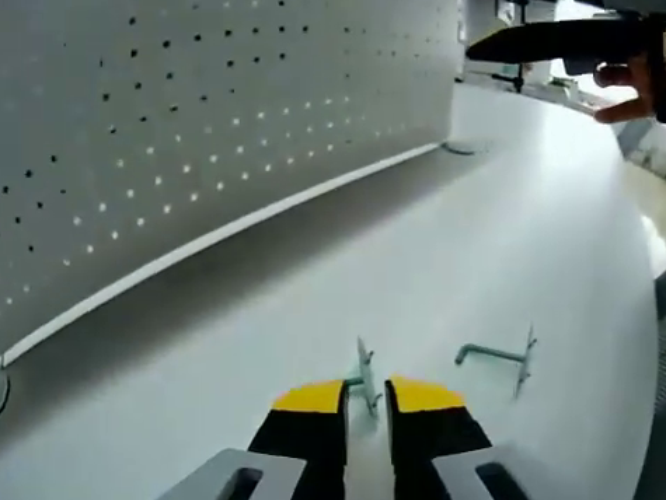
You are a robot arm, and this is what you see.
Which is farther away in this picture, point <191, 469> or point <338, 275>? point <338, 275>
Need depth of point <574, 265> from the camera. Answer in millimetres. 205 millimeters
Is point <513, 11> less than 1000 millimeters away from where the picture was taken? no
